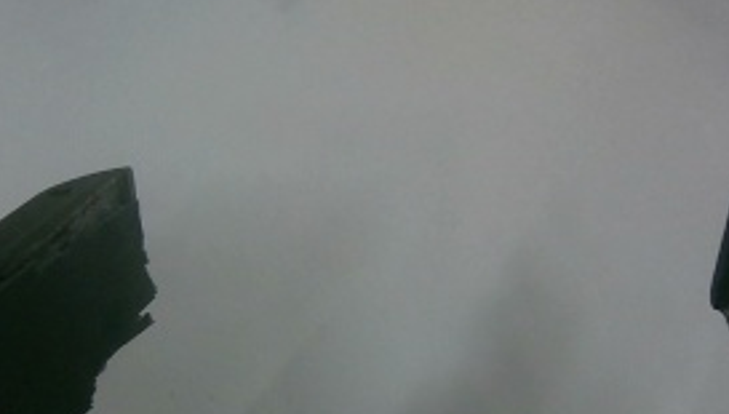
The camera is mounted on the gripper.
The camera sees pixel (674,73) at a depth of 21.2 cm.
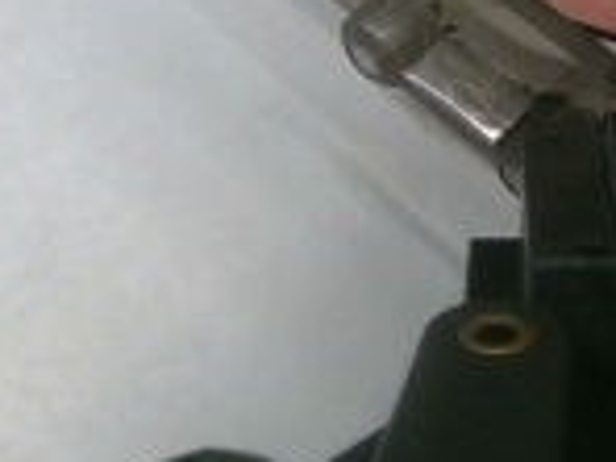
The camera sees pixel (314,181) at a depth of 12.6 cm.
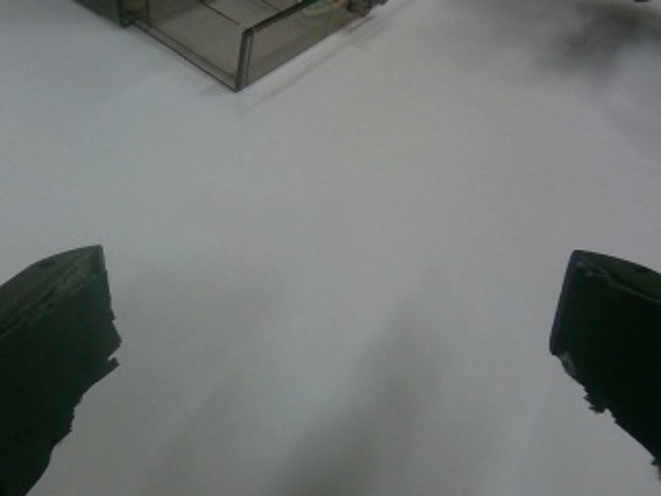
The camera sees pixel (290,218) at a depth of 17.5 cm.
